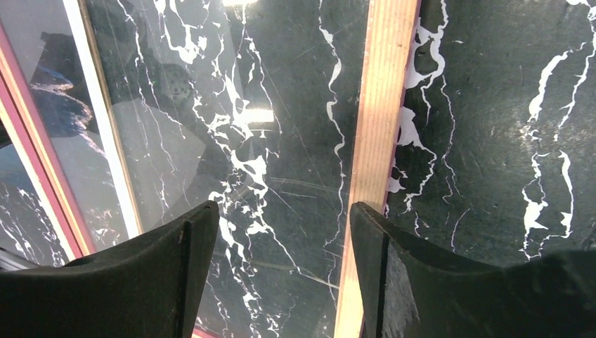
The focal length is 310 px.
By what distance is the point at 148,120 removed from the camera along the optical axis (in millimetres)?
226

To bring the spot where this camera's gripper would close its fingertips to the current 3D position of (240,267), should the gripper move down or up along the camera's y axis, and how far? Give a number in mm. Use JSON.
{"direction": "down", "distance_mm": 63}

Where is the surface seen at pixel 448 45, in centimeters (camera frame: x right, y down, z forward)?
(6.4, -5.4, 12.8)

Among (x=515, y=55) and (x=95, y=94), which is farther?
(x=95, y=94)

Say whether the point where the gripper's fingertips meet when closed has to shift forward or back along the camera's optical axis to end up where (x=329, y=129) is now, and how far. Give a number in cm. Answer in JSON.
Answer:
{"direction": "forward", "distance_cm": 1.9}

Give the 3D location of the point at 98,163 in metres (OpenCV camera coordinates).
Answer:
(-0.181, -0.008, 0.274)

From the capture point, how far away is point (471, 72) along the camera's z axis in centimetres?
12.9

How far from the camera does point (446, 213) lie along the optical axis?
16.1 centimetres

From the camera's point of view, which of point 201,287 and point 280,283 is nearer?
point 201,287

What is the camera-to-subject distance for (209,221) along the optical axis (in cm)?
13.5

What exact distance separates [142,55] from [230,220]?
13.0 centimetres

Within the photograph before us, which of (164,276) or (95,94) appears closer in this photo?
(164,276)

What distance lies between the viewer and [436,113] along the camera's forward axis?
0.464 feet

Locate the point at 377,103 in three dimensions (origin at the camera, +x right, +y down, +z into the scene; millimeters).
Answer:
(38, -33, 146)

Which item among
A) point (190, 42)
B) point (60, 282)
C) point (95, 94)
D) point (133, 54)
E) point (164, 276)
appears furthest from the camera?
point (95, 94)

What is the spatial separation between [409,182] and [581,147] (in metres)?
0.07

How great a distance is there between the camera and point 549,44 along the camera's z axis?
4.51 inches

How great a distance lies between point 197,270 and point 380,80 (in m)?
0.11

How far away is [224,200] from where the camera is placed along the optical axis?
0.23 meters

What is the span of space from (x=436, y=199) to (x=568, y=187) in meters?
0.05

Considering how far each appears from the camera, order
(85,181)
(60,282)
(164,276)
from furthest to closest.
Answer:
(85,181) > (164,276) > (60,282)

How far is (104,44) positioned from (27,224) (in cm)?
37.3

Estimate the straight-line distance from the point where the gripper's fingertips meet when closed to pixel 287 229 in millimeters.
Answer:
70

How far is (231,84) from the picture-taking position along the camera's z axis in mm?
182

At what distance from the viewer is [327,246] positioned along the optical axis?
0.21 metres

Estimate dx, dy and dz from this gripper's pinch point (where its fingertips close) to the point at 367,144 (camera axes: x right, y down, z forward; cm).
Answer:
(4.3, -3.2, 0.7)

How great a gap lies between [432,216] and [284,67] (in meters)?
0.11
